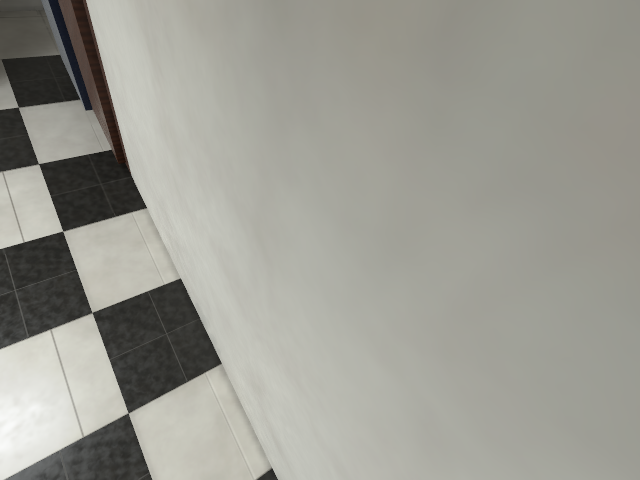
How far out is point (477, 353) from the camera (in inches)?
14.73

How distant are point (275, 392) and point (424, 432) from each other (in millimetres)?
776

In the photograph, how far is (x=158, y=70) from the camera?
3.326 feet

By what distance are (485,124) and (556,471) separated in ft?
1.102

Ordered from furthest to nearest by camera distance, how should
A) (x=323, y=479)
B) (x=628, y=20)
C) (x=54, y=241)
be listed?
(x=54, y=241) → (x=323, y=479) → (x=628, y=20)

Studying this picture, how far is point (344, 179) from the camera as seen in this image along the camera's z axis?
1.515 feet

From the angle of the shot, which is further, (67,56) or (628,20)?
(67,56)

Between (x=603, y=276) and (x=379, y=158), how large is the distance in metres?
0.229

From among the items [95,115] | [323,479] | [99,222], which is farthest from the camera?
[95,115]

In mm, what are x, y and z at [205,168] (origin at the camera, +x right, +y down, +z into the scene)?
(-312, -195, 963)

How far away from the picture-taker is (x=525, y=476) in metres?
0.378

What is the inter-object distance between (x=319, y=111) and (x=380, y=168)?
12.3 centimetres

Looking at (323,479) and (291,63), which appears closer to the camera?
(291,63)

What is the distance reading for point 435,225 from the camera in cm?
36.1

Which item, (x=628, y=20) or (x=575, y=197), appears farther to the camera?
(x=575, y=197)

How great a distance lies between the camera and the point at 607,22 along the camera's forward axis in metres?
0.203

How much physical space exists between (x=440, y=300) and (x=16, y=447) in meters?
2.137

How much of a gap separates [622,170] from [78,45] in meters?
2.626

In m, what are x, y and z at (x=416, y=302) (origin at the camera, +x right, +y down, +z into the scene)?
(0.117, 0.076, 0.427)

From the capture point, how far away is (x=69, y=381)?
70.79 inches

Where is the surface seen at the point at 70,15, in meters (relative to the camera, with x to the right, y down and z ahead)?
(-1.308, -1.177, 1.854)

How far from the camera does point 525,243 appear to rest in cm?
28.9

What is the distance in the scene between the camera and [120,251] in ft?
7.323
